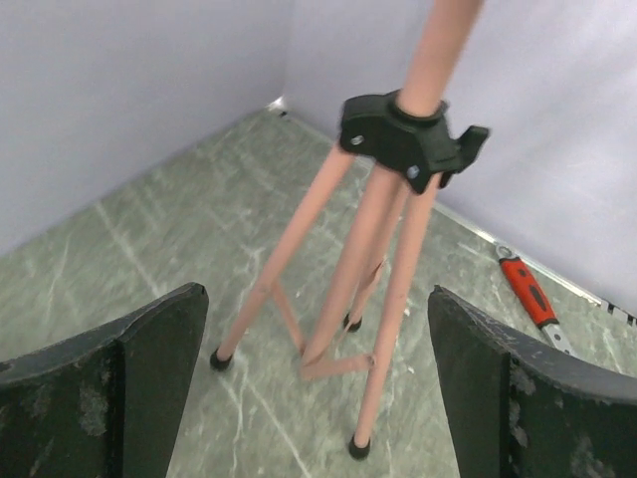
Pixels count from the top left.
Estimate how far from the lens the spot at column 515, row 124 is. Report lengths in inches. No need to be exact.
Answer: 22 inches
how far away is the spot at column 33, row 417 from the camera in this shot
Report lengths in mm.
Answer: 65 millimetres
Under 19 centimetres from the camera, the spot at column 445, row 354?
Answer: Yes
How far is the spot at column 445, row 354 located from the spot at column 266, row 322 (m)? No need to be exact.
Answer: 0.37 metres
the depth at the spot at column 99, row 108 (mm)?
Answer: 481 millimetres
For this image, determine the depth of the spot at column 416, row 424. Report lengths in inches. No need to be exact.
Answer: 17 inches
